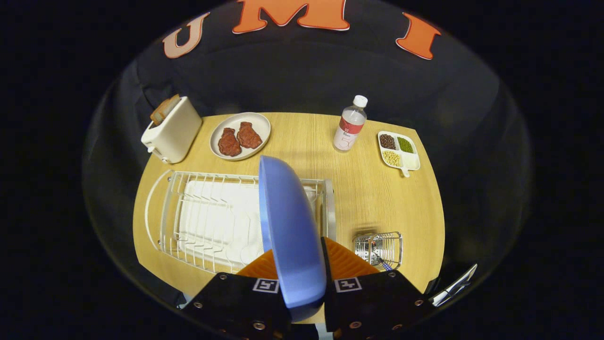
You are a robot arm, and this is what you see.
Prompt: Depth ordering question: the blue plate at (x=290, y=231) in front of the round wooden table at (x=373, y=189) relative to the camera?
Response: yep

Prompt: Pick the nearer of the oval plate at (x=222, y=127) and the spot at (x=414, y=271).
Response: spot at (x=414, y=271)

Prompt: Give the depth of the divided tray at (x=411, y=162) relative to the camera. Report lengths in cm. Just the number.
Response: 40.9

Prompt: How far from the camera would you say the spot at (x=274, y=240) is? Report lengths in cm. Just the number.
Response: 7.4

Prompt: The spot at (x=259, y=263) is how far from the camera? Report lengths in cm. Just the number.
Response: 9.1

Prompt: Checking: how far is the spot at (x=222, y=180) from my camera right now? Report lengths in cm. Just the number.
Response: 34.9

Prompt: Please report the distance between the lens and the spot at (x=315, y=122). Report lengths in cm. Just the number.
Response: 46.5

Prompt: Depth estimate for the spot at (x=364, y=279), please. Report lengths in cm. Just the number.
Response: 6.4

